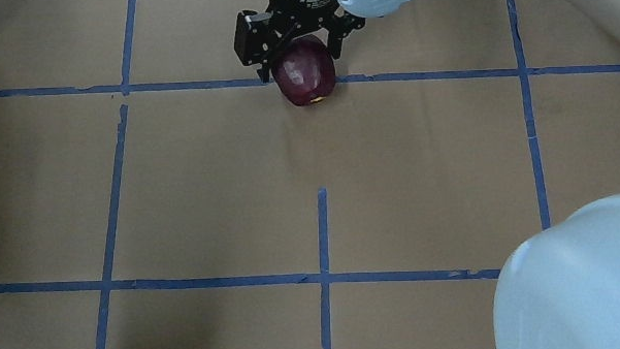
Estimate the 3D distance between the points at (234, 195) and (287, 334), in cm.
16.4
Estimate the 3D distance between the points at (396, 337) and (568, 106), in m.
0.338
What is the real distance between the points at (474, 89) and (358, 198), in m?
0.195
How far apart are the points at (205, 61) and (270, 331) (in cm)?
33.5
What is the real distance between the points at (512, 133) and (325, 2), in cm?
28.7
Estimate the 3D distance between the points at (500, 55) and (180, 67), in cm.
39.7
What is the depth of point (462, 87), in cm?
87.0
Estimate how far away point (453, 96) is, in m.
0.865
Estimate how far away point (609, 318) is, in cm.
22.2
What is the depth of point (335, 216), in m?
0.810
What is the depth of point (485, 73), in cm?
87.0
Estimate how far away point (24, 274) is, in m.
0.802
